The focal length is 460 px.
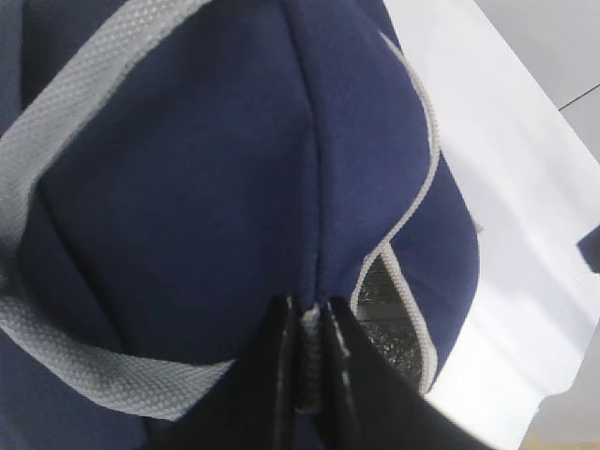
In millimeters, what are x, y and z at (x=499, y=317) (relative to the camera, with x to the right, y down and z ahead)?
(186, 101, 435)

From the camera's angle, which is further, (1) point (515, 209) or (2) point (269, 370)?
(1) point (515, 209)

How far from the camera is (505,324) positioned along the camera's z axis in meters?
0.435

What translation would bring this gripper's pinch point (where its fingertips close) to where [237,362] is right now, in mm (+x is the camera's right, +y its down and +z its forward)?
(-14, -7, -35)

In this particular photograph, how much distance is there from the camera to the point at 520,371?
1.379ft

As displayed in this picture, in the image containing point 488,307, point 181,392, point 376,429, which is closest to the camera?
point 376,429

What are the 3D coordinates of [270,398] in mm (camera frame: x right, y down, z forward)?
(-5, 30, 73)

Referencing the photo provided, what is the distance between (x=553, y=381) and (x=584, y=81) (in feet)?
1.867

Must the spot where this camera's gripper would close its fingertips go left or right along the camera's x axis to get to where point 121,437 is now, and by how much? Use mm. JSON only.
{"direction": "left", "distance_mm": 52}

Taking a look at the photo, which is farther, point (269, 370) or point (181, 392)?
point (181, 392)

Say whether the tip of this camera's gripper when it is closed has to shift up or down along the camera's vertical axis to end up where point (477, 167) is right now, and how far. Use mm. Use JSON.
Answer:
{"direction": "up", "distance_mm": 82}

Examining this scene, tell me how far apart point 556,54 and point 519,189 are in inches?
15.20

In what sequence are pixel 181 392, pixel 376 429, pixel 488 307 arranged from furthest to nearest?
pixel 488 307
pixel 181 392
pixel 376 429

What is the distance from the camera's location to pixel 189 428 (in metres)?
0.065

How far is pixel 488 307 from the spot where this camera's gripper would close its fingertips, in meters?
0.361

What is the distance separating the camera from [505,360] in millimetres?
417

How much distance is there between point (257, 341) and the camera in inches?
3.63

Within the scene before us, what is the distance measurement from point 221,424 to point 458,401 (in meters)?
0.356

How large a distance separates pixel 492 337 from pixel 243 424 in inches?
16.00

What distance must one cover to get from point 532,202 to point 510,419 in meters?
0.255

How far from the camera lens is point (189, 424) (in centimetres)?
6.6

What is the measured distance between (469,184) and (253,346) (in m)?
0.448

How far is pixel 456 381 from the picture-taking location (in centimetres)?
37.7

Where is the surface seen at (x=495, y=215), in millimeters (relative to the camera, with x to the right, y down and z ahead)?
(209, 6, 495)

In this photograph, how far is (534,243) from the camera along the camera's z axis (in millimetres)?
511

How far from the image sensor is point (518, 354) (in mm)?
428

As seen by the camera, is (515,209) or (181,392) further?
(515,209)
